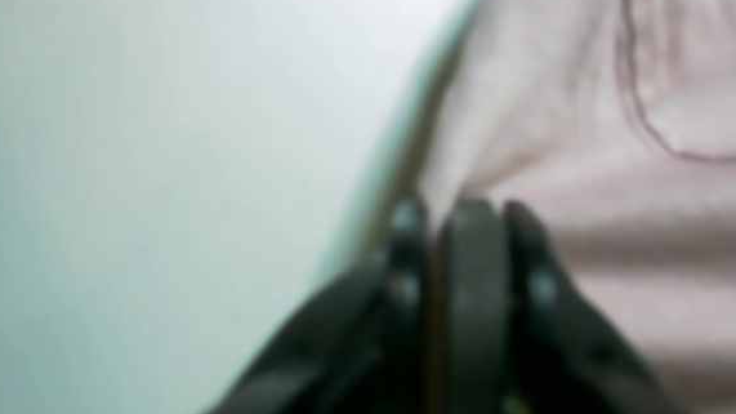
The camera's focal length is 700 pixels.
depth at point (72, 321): 5.5 in
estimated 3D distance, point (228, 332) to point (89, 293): 1.1 in
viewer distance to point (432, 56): 5.8 in
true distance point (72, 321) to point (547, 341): 3.8 in
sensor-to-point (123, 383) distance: 5.6 in
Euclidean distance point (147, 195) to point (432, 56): 2.5 in
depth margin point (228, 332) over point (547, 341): 2.2 in
